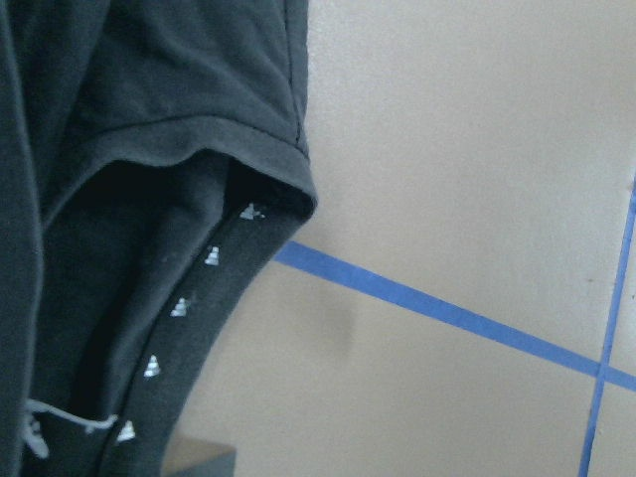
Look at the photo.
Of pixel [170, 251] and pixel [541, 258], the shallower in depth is pixel [170, 251].
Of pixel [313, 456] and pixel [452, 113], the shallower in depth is pixel [313, 456].
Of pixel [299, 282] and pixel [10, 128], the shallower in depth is pixel [10, 128].
